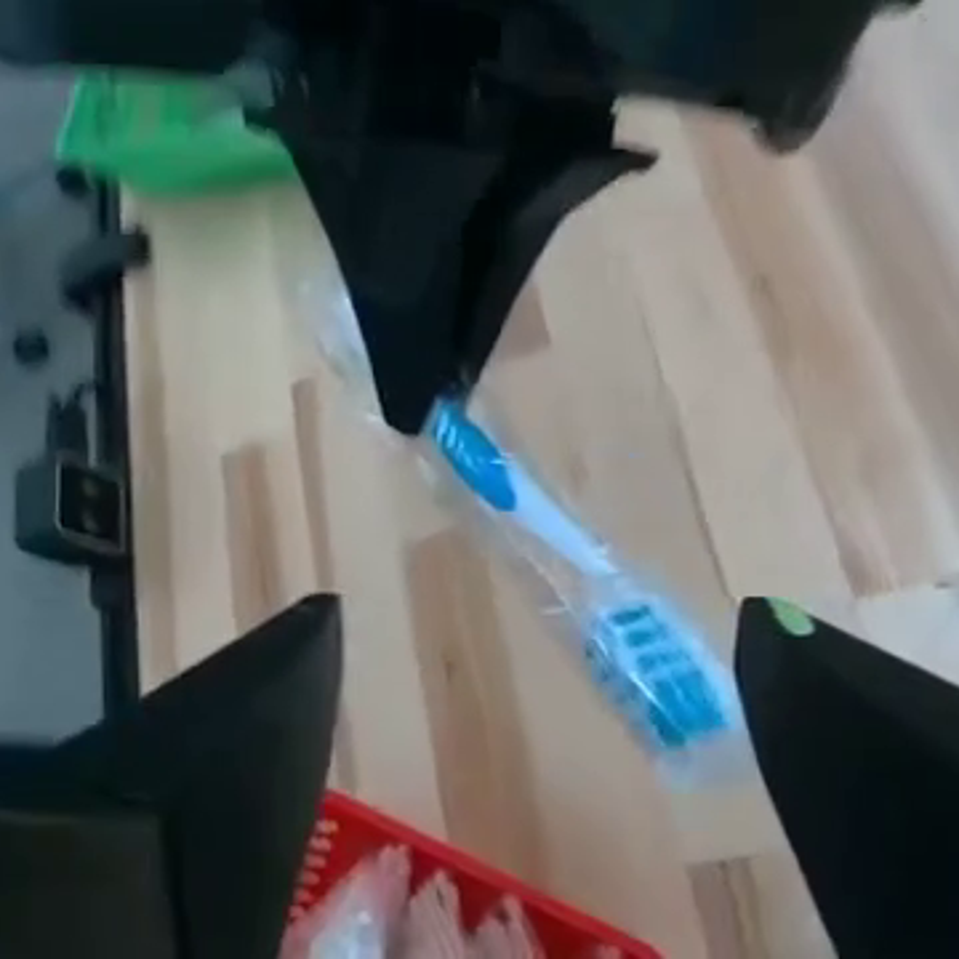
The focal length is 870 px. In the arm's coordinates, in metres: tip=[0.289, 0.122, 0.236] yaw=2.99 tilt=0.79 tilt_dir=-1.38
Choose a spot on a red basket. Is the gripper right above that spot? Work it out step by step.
Red basket: pixel (355, 835)
Where the gripper would land: (698, 759)
Gap right in the picture ~ -0.121 m
Gap up in the picture ~ -0.027 m
Picture right, in the arm's axes = (cos(yaw), sin(yaw)) = (cos(2.99), sin(2.99)) = (-0.989, 0.151)
Picture up, in the arm's axes = (-sin(yaw), cos(yaw)) = (-0.151, -0.989)
Move = gap right * picture right + gap up * picture up = -0.121 * (-0.989, 0.151) + (-0.027) * (-0.151, -0.989) = (0.124, 0.008) m
Target = tip + move = (0.289, 0.122) + (0.124, 0.008) = (0.413, 0.130) m
Distance to move = sqrt(0.124**2 + 0.008**2) = 0.124 m
Lined up (within 0.02 m)? 0.124 >= 0.02, so no
